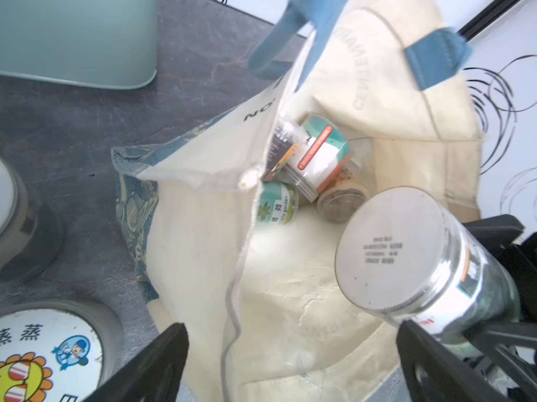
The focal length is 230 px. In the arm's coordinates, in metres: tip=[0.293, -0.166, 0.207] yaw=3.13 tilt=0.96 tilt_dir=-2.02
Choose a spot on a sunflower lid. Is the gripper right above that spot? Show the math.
Sunflower lid: at (39, 353)
Where the gripper would land: (197, 309)
Error right in the picture ≈ -0.103 m
Error up in the picture ≈ -0.017 m
Picture right, in the arm's axes = (cos(yaw), sin(yaw)) = (cos(3.13), sin(3.13)) = (-1.000, 0.012)
Picture up, in the arm's axes = (-sin(yaw), cos(yaw)) = (-0.012, -1.000)
Move = error right * picture right + error up * picture up = -0.103 * (-1.000, 0.012) + (-0.017) * (-0.012, -1.000) = (0.103, 0.016) m
New position = tip + move = (0.293, -0.166) + (0.103, 0.016) = (0.396, -0.150) m
Length of the move = sqrt(0.103^2 + 0.016^2) = 0.104 m
Lined up (within 0.02 m)? 0.104 >= 0.02, so no
